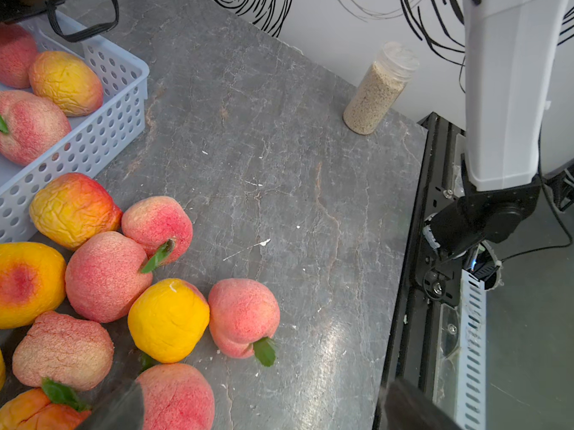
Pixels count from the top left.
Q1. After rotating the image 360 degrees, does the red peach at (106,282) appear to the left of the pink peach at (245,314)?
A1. yes

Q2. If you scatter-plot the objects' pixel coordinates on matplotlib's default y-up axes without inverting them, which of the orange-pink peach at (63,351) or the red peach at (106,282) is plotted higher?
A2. the orange-pink peach

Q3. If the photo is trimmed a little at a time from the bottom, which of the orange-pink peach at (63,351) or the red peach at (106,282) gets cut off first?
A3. the orange-pink peach

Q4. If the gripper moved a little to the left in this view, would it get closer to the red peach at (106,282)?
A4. yes

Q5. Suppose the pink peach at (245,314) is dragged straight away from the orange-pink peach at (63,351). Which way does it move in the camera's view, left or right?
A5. right

